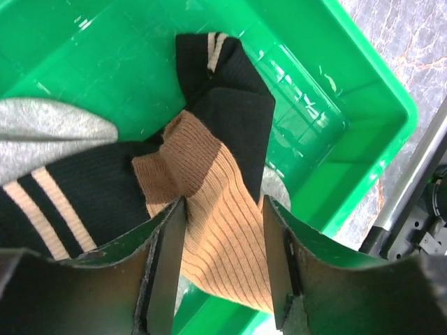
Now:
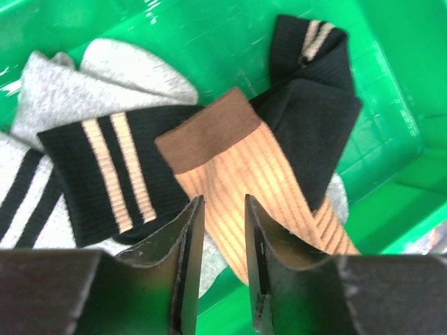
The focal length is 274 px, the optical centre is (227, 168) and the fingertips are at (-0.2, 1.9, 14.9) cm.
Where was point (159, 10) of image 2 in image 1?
[58, 58]
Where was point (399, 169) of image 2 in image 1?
[331, 148]
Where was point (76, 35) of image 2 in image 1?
out of view
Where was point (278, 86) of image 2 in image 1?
[194, 100]
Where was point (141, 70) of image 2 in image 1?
[52, 120]
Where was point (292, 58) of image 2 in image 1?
[198, 72]
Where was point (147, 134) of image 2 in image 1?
[74, 181]
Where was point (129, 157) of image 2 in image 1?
[62, 207]
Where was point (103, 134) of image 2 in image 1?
[27, 193]
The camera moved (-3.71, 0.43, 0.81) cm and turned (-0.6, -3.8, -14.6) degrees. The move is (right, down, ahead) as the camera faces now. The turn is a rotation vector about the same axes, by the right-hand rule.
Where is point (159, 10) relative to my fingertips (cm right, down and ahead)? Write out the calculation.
Match in image 1: (58, 58)
Lens distortion: small
With the camera's turn undone = (58, 58) rotated by (0.6, 3.8, 14.6) degrees = (113, 23)
Parallax in x = 113 - 159 = -46 px
Pixels from centre = 113 - 227 = -114 px
Depth = (focal length * move right - pixels from centre * move ahead) / parallax = (274 * (-3.71) - (-114) * 0.81) / (-46) = (-1016.54 - (-92.34)) / (-46) = -924.2 / (-46) = 20.1 cm
Right of the camera ≈ -5.1 cm
Down from the camera ≈ -11.7 cm
From the fingertips = (right, down, depth) - fingertips = (-5.1, -11.7, 20.1) - (-0.2, 1.9, 14.9) = (-4.9, -13.6, 5.2) cm
Would the fingertips close on that exact spot? no
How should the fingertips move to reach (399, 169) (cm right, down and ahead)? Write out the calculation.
Match in image 1: (331, 148)
Lens distortion: small
With the camera's turn undone = (331, 148) rotated by (0.6, 3.8, 14.6) degrees = (354, 175)
Parallax in x = 354 - 399 = -45 px
Pixels from centre = 354 - 227 = 127 px
Depth = (focal length * move right - pixels from centre * move ahead) / parallax = (274 * (-3.71) - 127 * 0.81) / (-45) = (-1016.54 - 102.87) / (-45) = -1119.41 / (-45) = 24.9 cm
Right of the camera ≈ 15.8 cm
Down from the camera ≈ 0.1 cm
From the fingertips = (right, down, depth) - fingertips = (15.8, 0.1, 24.9) - (-0.2, 1.9, 14.9) = (16.0, -1.8, 10.0) cm
Would the fingertips close on that exact spot? no
